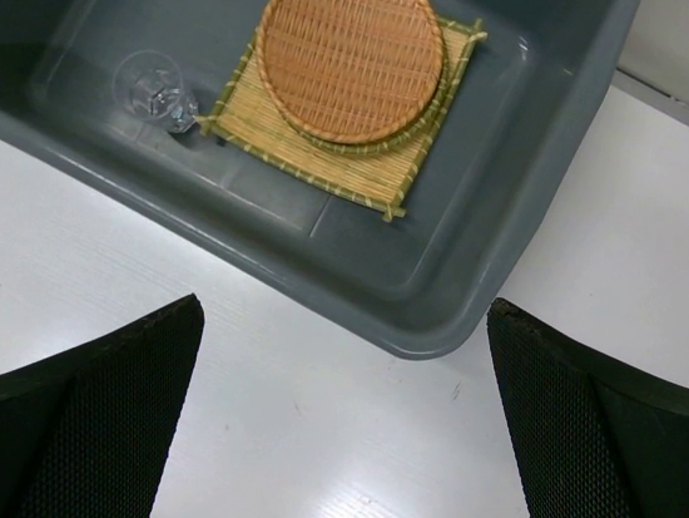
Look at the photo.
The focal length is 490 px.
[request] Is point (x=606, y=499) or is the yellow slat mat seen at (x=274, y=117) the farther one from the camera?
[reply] I think the yellow slat mat seen at (x=274, y=117).
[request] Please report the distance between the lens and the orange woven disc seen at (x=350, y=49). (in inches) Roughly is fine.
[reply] That's 19 in.
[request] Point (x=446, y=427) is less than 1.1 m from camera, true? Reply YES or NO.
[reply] YES.
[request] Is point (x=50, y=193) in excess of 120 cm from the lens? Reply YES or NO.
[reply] NO.
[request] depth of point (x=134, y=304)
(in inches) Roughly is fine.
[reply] 20 in from the camera.
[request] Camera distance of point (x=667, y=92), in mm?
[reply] 503 mm, roughly.
